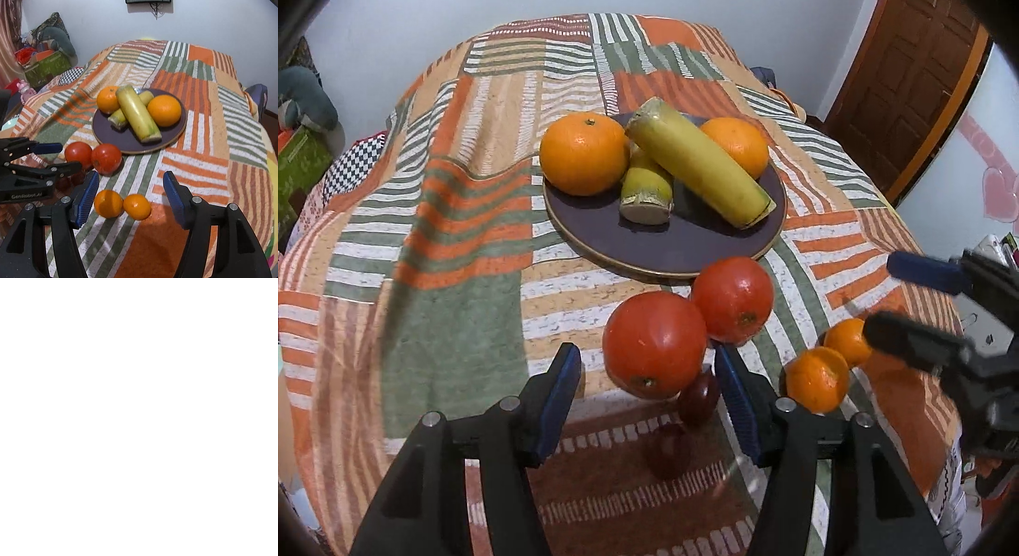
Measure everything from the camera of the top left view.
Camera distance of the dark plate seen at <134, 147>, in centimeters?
21.6 cm

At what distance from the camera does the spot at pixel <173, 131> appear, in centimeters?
22.5 cm

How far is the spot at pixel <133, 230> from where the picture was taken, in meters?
0.131 m

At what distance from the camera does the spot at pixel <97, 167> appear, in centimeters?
17.5 cm

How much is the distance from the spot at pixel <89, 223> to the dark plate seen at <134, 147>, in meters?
0.135 m

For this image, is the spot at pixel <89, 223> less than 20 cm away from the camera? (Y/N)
Y

